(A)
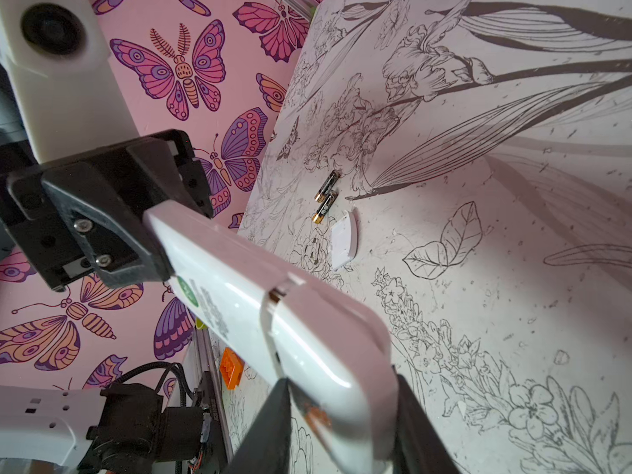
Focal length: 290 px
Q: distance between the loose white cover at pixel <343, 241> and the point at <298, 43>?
Approximately 24.0 inches.

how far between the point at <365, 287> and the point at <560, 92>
Approximately 7.2 inches.

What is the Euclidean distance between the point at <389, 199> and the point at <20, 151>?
Approximately 10.9 inches.

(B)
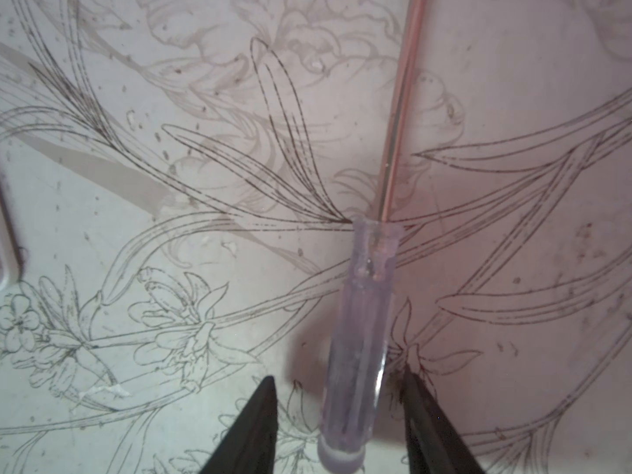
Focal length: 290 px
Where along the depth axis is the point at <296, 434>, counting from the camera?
Approximately 4.3 inches.

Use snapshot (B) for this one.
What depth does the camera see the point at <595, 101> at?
Approximately 3.0 inches.

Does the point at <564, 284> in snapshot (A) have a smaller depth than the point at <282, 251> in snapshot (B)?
No.

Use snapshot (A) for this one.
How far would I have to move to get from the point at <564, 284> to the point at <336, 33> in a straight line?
Approximately 19.6 inches.

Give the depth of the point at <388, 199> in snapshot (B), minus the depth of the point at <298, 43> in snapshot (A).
-24.2 inches.

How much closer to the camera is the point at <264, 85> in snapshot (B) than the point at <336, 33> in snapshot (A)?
15.3 inches.

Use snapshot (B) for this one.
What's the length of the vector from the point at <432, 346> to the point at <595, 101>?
Approximately 3.3 inches.

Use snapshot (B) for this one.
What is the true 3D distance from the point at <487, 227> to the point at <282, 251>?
Approximately 2.6 inches.

